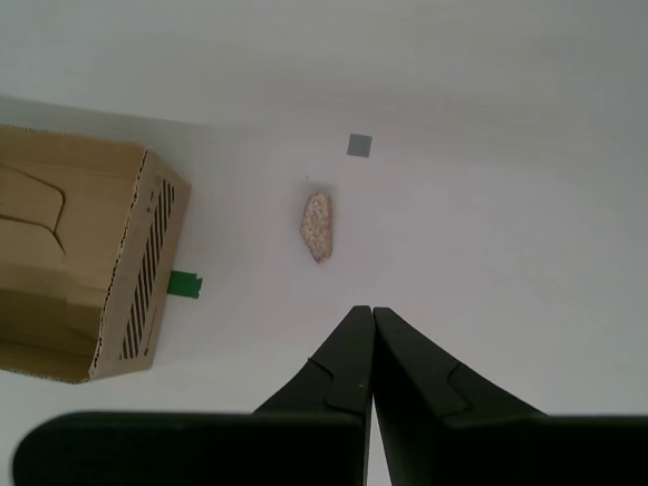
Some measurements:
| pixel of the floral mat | No floral mat in this image |
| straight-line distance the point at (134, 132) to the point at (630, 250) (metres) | 0.567 |
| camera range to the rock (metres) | 0.448 |
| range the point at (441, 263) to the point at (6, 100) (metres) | 0.546 |
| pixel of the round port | Not in the image |
